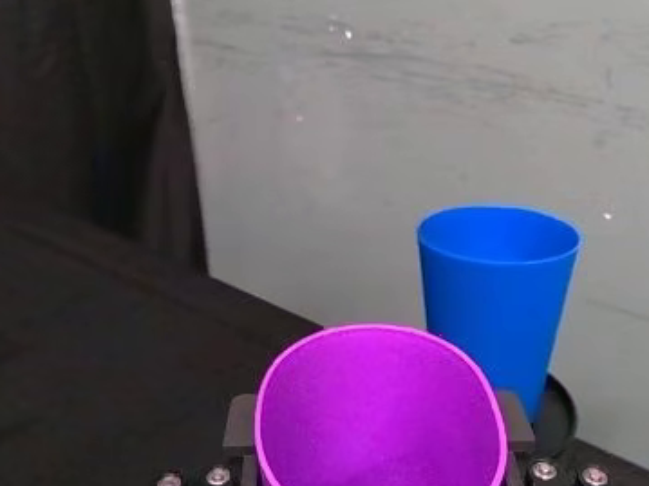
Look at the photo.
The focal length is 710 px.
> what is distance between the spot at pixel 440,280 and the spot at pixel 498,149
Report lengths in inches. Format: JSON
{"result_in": 19}
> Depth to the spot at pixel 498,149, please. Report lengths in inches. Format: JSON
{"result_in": 28}
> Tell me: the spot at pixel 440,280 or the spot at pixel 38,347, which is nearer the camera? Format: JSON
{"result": "spot at pixel 440,280"}
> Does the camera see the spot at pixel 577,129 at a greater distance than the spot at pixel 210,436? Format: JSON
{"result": true}
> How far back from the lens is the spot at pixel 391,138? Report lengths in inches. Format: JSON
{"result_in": 32}
